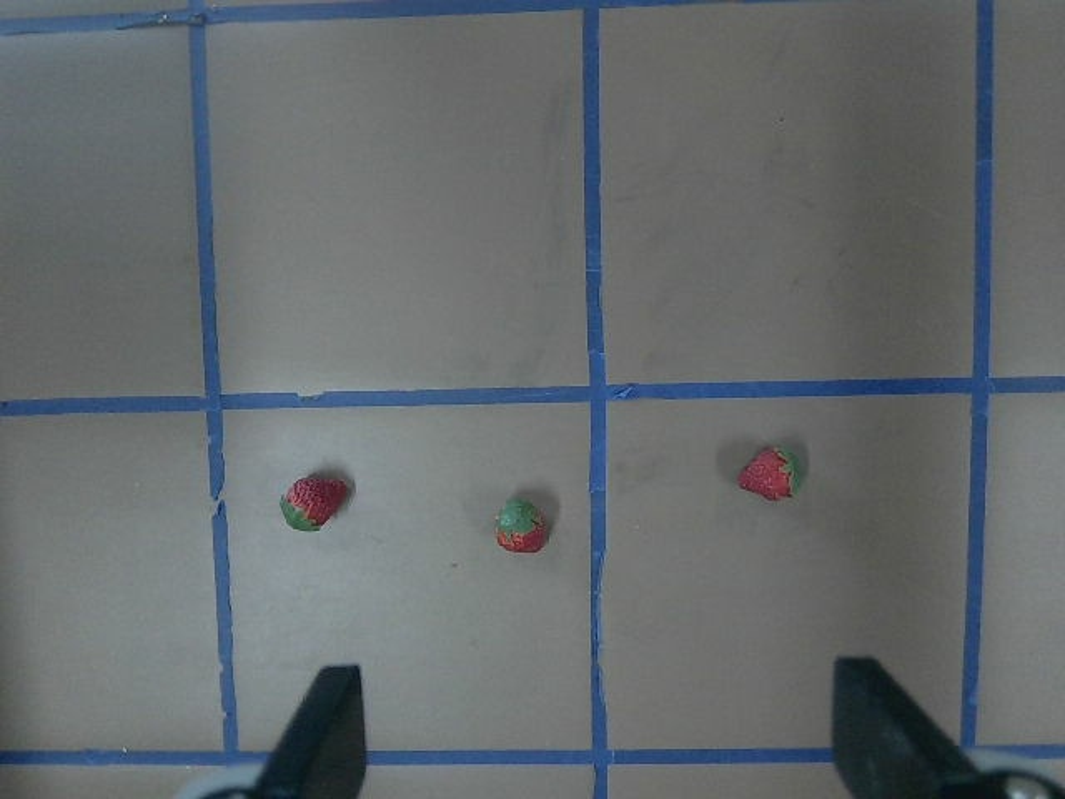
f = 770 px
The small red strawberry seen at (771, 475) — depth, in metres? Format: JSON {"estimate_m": 0.456}
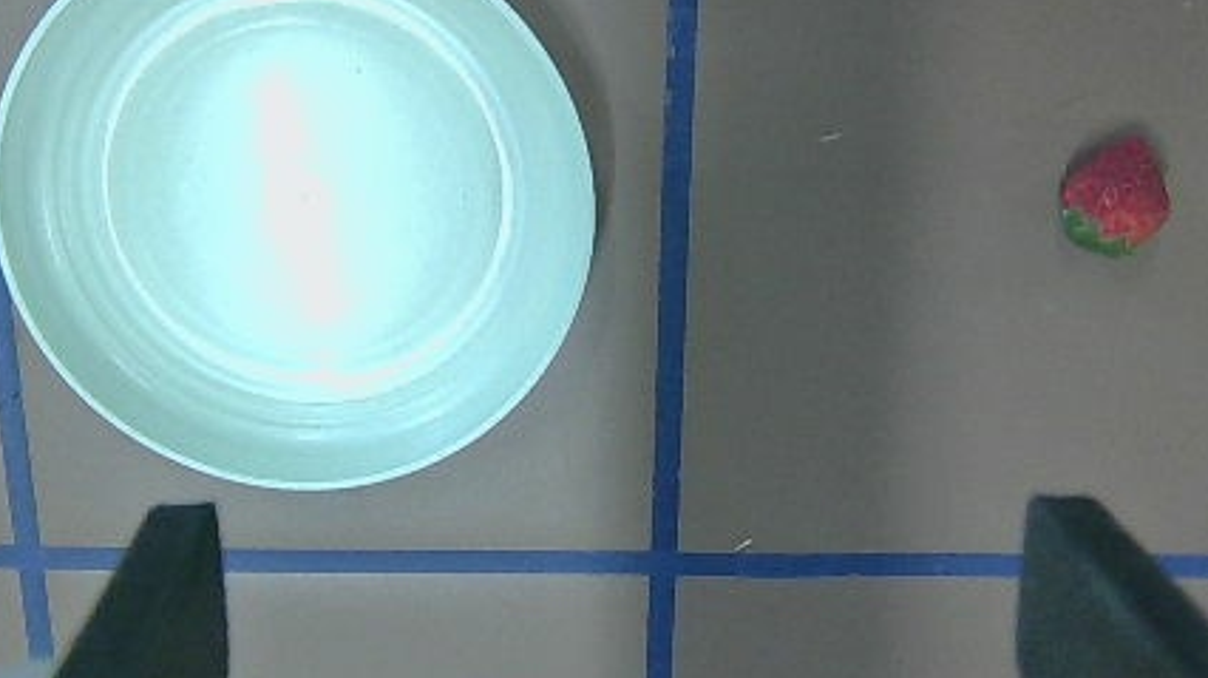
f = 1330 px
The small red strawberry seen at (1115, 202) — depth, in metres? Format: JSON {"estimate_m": 0.421}
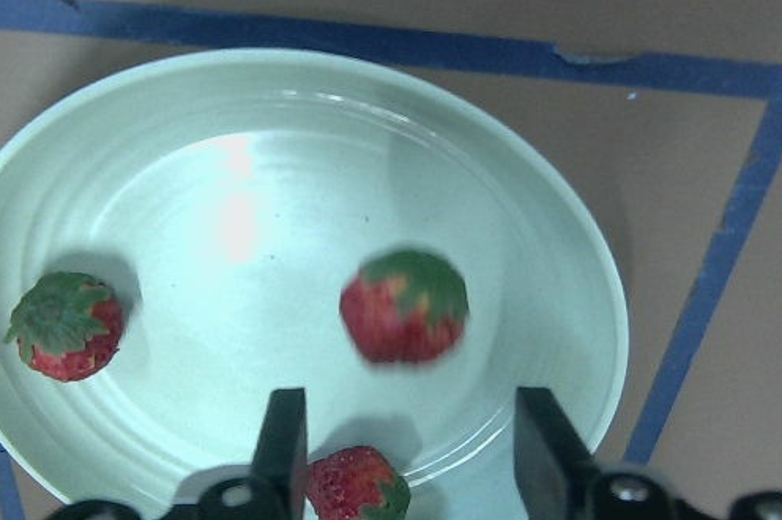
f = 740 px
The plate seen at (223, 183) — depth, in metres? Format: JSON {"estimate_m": 0.203}
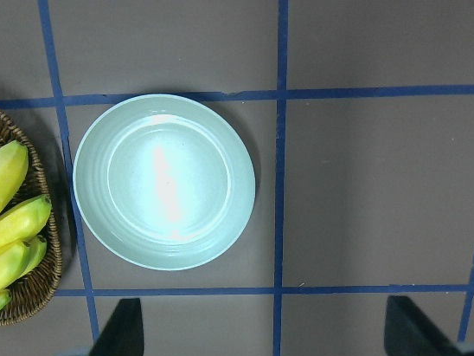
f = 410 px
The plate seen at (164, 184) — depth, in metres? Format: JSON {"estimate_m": 0.454}
